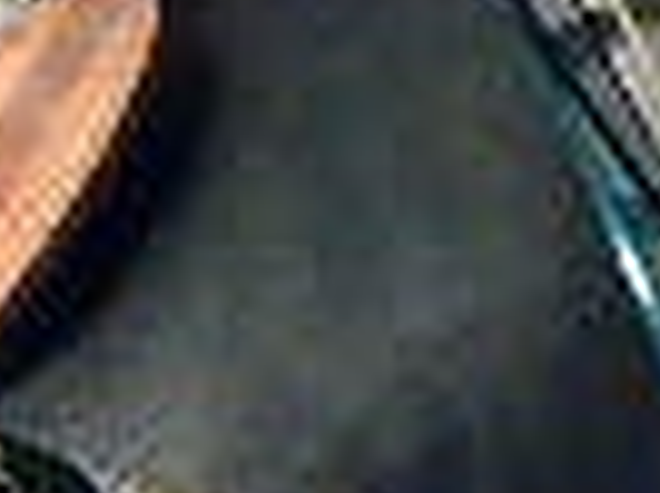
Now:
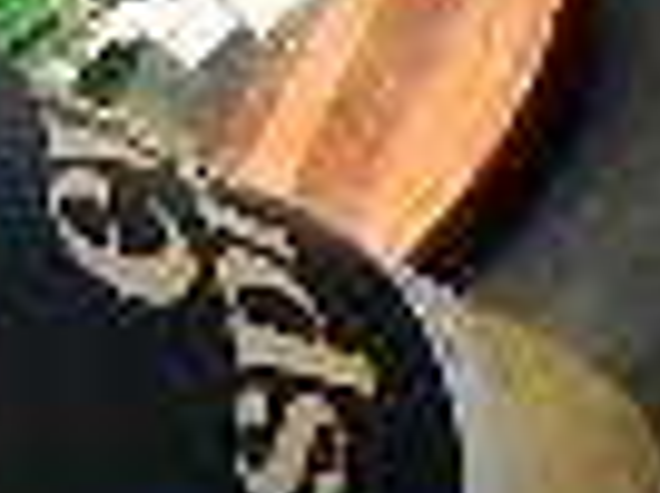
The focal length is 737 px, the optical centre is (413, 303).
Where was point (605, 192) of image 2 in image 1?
[160, 285]
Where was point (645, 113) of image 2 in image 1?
[210, 208]
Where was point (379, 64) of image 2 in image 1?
[10, 127]
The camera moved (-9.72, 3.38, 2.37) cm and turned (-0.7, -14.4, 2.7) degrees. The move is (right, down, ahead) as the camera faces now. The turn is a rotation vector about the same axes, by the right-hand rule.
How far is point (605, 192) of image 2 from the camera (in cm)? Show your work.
In image 1: (160, 285)
Lens distortion: too large to triangulate
Depth ≈ 26.8 cm
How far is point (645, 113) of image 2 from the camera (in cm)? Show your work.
In image 1: (210, 208)
Lens distortion: too large to triangulate
Depth ≈ 27.1 cm
